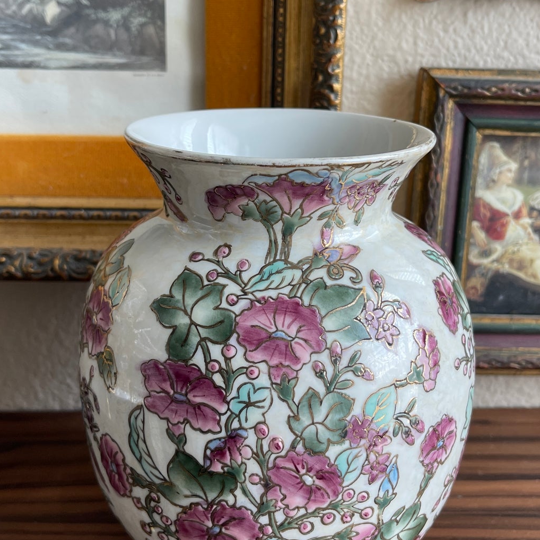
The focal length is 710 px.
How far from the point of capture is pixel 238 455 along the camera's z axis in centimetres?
36

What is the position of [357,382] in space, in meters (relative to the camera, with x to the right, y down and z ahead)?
(0.04, 0.06, 0.35)

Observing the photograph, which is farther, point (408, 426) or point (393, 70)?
point (393, 70)

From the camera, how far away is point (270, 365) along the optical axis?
349 mm

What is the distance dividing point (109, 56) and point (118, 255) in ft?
0.69

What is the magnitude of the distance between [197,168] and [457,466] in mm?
235

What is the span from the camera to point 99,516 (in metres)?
0.52

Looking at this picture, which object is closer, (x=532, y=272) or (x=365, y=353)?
(x=365, y=353)

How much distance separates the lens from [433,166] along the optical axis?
1.90ft

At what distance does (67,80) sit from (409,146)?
11.2 inches

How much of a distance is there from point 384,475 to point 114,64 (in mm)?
370

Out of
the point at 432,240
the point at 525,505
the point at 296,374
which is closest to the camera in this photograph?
the point at 296,374

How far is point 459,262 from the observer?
0.61m

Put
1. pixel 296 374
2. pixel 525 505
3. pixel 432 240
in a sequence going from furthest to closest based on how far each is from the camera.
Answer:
pixel 525 505 > pixel 432 240 > pixel 296 374

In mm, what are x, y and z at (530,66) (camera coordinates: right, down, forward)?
(212, -166, 579)

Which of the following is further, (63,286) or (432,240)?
(63,286)

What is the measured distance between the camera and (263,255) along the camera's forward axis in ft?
1.21

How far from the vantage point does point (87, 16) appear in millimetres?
538

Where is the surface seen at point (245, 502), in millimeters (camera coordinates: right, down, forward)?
(-12, 119, 364)

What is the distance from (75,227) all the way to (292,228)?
0.27 metres

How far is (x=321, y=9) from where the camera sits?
1.73 ft

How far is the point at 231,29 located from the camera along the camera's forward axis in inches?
21.4

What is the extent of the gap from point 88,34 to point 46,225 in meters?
0.15
